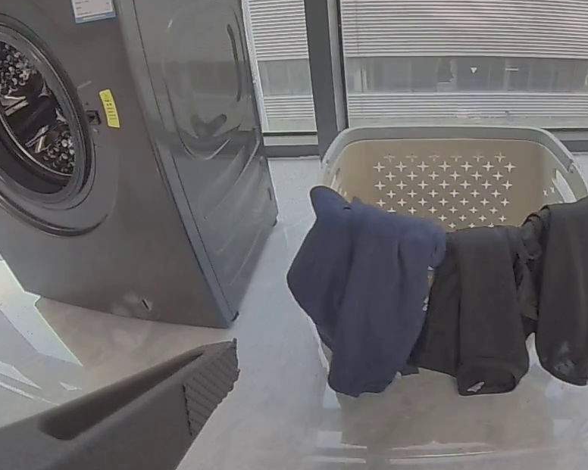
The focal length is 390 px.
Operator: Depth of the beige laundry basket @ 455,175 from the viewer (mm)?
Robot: Approx. 670 millimetres.
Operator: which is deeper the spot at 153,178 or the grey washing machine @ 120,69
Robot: The spot at 153,178.
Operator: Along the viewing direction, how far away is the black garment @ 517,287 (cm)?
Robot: Approx. 45.0 centimetres.
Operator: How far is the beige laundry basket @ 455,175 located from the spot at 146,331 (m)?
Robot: Approx. 0.710 metres.
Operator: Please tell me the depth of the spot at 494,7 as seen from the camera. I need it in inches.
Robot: Approx. 36.7 inches.
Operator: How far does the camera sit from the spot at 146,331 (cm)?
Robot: Approx. 86.3 centimetres.
